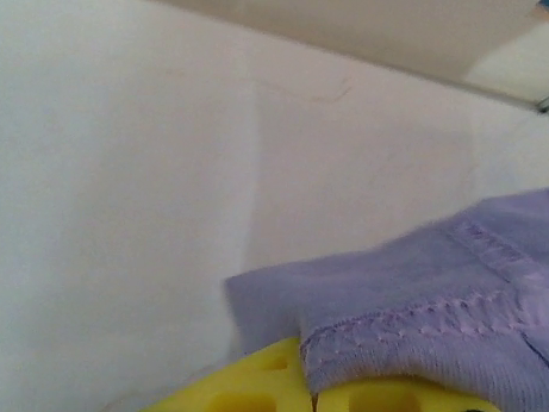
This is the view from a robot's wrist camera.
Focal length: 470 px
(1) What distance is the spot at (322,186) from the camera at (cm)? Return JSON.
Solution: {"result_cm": 38.1}
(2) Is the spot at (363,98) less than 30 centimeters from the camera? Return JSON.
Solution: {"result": false}
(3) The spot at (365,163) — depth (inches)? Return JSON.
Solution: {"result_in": 16.6}
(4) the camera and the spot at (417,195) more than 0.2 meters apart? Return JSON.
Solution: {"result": true}
